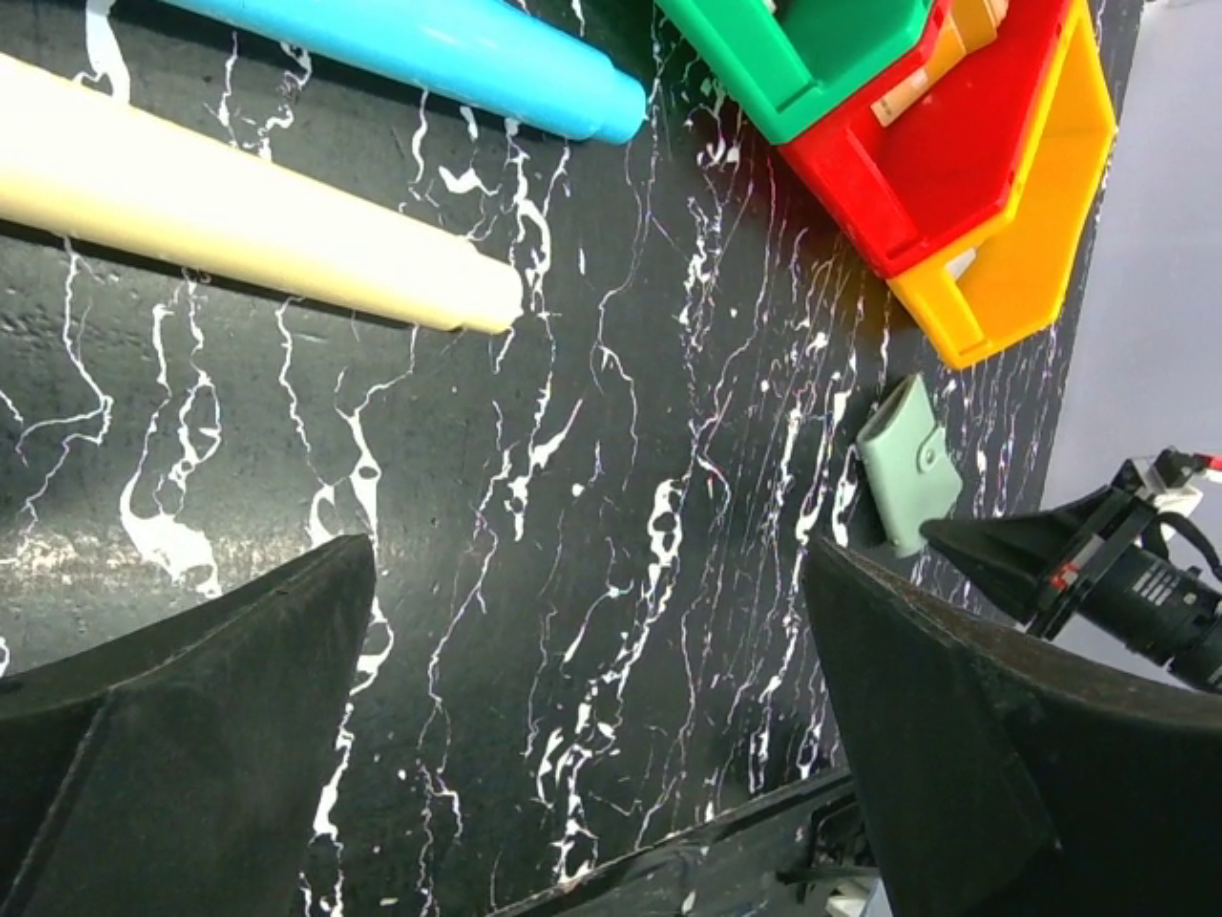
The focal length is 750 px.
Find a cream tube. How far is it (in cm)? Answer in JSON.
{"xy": [96, 170], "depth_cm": 16.6}
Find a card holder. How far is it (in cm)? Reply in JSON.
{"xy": [913, 482], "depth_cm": 50.1}
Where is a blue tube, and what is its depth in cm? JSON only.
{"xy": [485, 56], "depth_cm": 22.8}
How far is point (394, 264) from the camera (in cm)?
22.3
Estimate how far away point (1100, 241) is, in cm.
74.6
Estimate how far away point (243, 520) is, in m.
0.232
